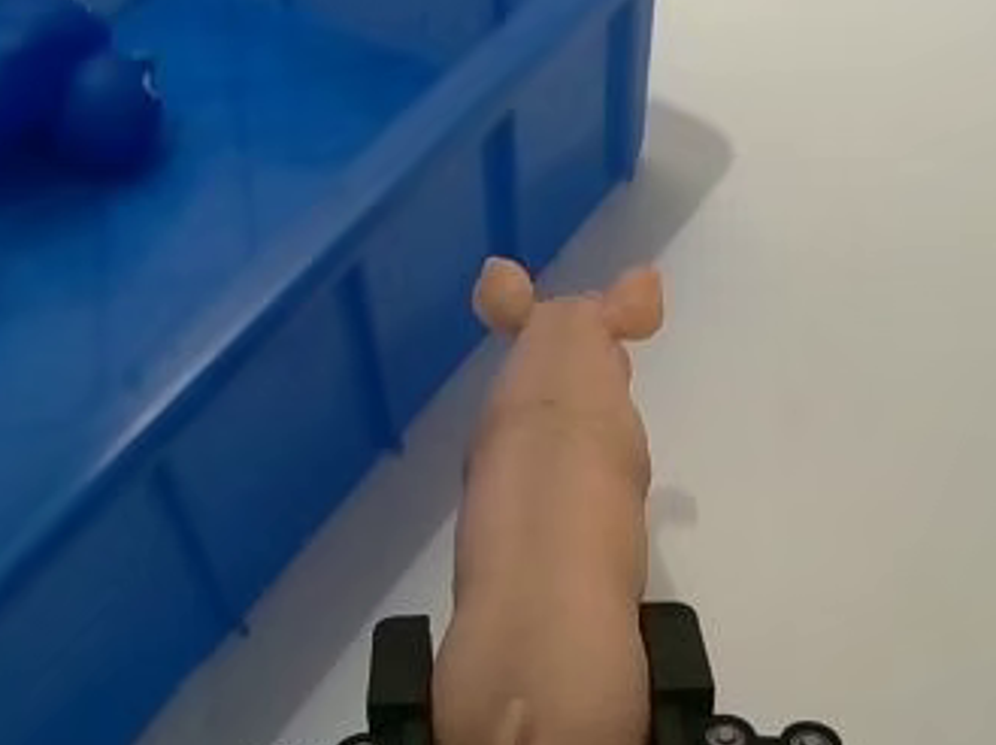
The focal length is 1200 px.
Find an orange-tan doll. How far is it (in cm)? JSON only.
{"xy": [552, 504], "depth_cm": 16.9}
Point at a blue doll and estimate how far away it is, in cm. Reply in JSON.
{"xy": [37, 86], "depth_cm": 28.1}
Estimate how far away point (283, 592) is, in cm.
22.0
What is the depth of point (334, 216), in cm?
18.4
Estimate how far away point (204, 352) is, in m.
0.166
